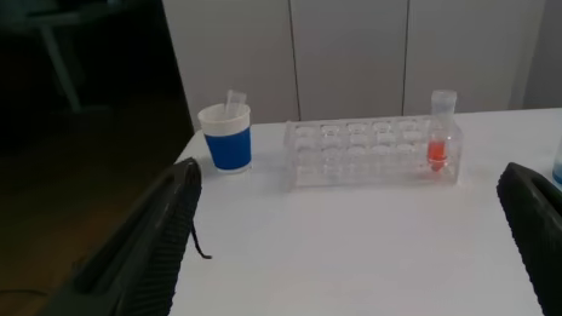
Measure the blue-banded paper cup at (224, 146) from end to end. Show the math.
Real size ≈ 10.4 cm
Edges: (223, 104), (225, 171)
Size in the image = sqrt((225 - 223)^2 + (171 - 104)^2) = 67 px
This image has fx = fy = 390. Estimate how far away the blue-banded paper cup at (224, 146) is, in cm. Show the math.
Distance from the camera = focal length * real size / size in the image = 390 * 10.4 / 67 = 60.5 cm
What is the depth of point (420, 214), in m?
0.485
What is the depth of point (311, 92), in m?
1.467
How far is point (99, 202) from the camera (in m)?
2.030
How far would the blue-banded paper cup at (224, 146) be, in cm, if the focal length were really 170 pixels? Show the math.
Distance from the camera = focal length * real size / size in the image = 170 * 10.4 / 67 = 26.4 cm
